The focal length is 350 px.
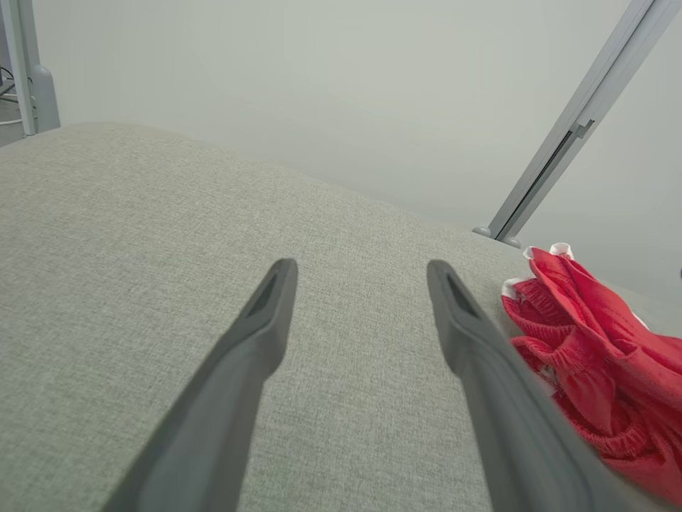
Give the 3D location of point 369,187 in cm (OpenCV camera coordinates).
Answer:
(6.1, -14.4, 72.2)

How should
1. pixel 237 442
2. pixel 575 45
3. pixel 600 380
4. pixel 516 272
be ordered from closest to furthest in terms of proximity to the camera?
1. pixel 237 442
2. pixel 600 380
3. pixel 516 272
4. pixel 575 45

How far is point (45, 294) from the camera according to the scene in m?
0.21

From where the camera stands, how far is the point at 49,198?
0.904ft

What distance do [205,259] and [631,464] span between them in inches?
11.78

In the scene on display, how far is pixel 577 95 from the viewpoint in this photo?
539mm

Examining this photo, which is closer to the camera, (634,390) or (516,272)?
(634,390)

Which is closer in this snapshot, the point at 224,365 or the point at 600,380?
the point at 224,365

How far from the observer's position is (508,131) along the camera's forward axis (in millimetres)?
599

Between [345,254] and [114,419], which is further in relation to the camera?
[345,254]

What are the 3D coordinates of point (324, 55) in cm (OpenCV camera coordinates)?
(-2.9, -35.1, 59.9)

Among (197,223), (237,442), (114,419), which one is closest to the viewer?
(237,442)

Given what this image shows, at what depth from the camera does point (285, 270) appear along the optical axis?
9.9 centimetres

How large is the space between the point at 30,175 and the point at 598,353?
0.44 metres

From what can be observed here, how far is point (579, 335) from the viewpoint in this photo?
0.21 metres

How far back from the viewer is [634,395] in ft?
0.62

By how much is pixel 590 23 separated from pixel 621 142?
0.21 m

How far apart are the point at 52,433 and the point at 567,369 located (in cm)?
27.2

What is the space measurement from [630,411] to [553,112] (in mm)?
543

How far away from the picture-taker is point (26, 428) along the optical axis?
0.526 ft

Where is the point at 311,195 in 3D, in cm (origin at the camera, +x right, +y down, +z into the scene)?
(-3.0, -6.4, 37.2)

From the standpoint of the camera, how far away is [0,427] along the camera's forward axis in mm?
158

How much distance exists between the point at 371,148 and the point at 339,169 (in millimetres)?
82
